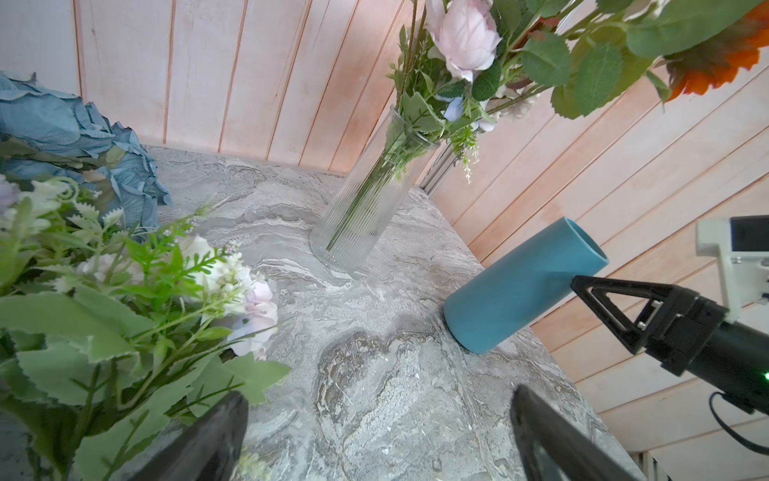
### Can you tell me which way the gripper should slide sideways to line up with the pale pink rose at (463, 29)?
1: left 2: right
2

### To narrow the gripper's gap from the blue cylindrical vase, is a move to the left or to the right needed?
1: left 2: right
2

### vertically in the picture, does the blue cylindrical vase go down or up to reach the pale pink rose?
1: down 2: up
2

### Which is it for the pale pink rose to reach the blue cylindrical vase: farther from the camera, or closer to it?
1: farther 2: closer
1

